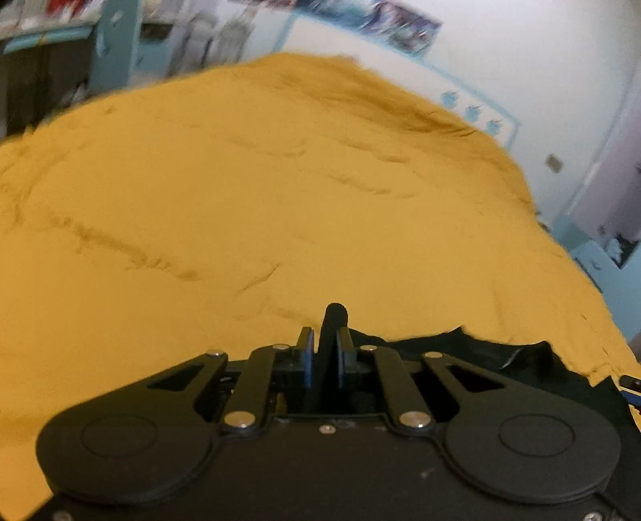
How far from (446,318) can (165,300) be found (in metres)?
0.306

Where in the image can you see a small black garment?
[460,349]

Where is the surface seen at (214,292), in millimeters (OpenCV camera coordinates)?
(-96, 27, 234)

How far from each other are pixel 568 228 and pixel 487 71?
1.236 m

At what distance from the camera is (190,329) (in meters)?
0.197

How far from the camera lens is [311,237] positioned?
35.0cm

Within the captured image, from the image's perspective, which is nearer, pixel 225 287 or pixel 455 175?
pixel 225 287

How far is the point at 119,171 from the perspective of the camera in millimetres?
277

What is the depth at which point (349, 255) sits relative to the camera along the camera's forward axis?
35.7 cm

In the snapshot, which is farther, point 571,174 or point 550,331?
point 571,174

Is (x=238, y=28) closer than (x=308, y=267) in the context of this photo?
No

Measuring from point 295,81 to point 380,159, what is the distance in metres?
0.583

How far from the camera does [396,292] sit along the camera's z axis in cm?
34.2

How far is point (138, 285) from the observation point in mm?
200

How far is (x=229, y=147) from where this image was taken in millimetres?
440

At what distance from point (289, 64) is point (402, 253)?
3.694 ft

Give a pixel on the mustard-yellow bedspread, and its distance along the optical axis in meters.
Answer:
(240, 200), 0.344 meters

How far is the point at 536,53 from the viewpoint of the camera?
3.838 ft

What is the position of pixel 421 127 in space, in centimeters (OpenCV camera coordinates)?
(43.7, -63.2, 127.1)
